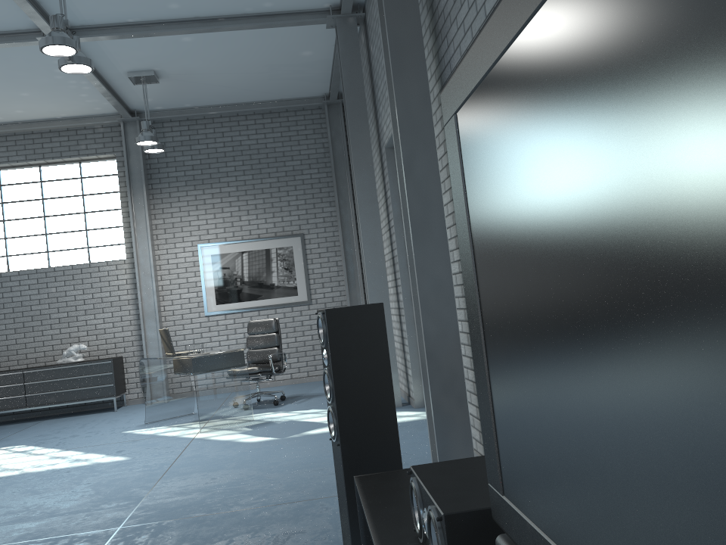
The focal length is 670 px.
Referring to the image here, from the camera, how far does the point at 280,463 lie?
469 cm

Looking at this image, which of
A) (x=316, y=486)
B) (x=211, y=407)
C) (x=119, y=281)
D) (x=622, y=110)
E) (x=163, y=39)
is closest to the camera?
(x=622, y=110)

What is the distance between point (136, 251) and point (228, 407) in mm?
3519

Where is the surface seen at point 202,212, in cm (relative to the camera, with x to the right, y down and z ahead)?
(-227, -85, 949)

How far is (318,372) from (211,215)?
2682mm

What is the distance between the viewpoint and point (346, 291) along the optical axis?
9.31 meters

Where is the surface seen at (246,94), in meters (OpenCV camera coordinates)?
(-1.57, -2.40, 9.08)

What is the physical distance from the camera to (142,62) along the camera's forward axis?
24.7 ft

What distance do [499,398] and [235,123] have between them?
9.11 meters

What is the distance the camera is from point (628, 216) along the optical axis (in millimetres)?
567

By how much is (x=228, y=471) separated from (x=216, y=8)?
432cm

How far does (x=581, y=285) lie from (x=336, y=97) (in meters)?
8.92

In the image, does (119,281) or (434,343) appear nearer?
(434,343)

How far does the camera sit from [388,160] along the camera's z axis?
6.39 m

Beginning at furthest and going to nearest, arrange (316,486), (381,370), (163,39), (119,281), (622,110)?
(119,281) → (163,39) → (316,486) → (381,370) → (622,110)

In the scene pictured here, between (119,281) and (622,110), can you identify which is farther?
(119,281)

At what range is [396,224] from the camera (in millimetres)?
6363

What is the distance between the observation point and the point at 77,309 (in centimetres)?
927

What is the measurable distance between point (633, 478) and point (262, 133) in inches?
371

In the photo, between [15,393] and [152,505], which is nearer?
[152,505]

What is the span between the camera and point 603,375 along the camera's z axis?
650 millimetres

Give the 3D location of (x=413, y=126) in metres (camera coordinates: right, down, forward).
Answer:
(0.28, -0.82, 3.76)

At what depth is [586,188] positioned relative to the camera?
640mm
